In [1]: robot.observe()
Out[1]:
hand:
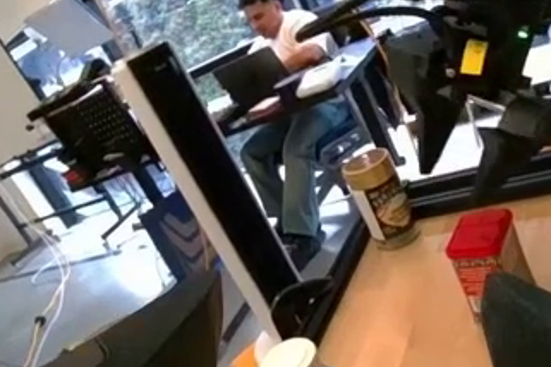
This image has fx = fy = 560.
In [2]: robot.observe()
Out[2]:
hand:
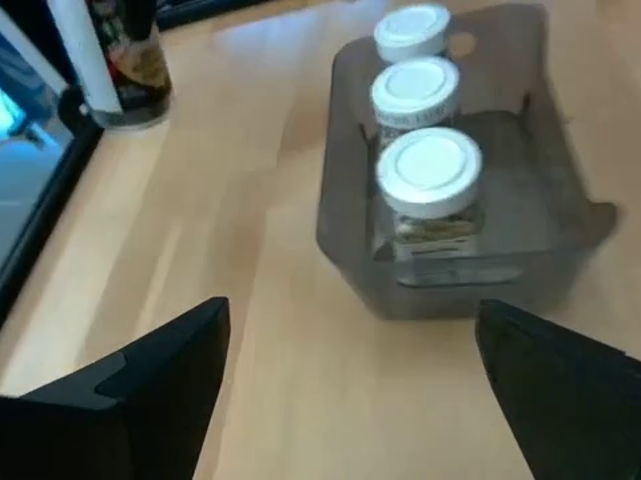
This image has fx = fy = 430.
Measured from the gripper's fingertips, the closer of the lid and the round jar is the lid.
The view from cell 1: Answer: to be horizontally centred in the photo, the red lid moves left.
